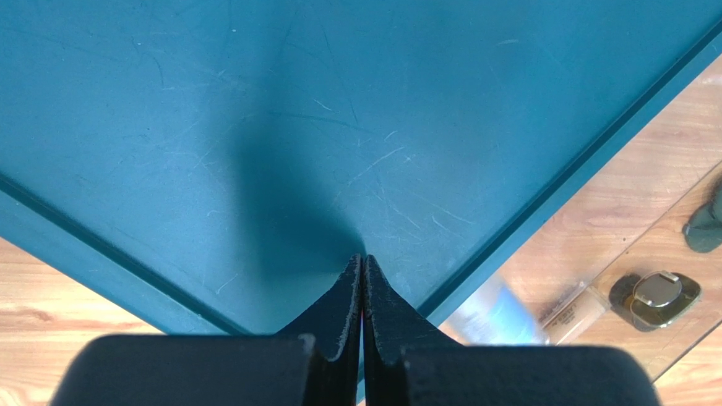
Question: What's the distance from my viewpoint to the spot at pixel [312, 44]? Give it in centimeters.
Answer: 12.7

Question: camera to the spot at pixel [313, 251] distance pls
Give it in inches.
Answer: 5.8

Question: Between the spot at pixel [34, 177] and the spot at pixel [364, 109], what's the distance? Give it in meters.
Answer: 0.104

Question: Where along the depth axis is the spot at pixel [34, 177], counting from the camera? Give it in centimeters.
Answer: 12.1

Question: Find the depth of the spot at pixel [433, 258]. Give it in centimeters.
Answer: 15.8

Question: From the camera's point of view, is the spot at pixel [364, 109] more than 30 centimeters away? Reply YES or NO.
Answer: NO.

